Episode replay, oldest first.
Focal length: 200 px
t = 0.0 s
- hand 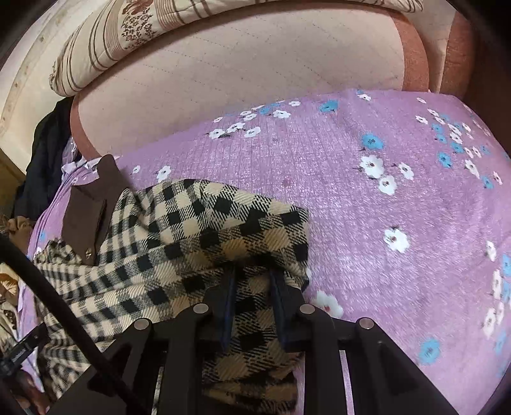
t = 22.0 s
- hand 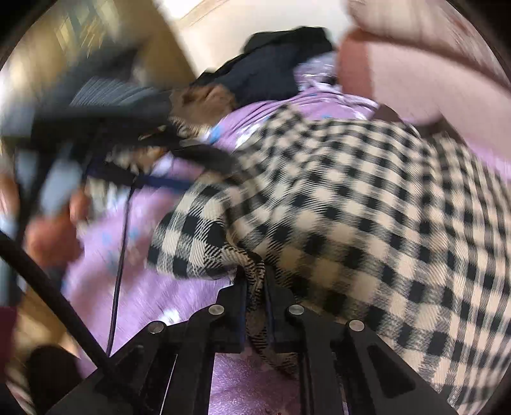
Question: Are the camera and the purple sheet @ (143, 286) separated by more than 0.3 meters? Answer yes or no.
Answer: No

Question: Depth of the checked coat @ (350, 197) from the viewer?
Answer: Around 0.145 meters

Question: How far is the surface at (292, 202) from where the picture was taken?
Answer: Around 0.155 meters

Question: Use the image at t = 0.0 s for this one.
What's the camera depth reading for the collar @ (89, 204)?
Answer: Around 0.218 meters

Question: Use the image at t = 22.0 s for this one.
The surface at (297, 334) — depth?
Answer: Around 0.066 meters

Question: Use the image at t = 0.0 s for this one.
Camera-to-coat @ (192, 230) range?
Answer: Around 0.149 meters

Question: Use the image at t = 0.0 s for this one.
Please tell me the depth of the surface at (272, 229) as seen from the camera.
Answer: Around 0.119 meters

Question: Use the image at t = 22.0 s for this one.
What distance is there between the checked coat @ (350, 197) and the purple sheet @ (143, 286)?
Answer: Around 0.236 meters

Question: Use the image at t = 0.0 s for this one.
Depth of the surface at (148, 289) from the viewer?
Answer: Around 0.117 meters

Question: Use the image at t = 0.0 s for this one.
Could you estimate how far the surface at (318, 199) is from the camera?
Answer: Around 0.151 meters

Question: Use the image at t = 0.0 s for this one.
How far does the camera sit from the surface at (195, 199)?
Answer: Around 0.162 meters

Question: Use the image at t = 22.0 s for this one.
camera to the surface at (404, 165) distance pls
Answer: Around 0.153 meters

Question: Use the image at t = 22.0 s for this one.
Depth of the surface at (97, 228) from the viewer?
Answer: Around 0.331 meters

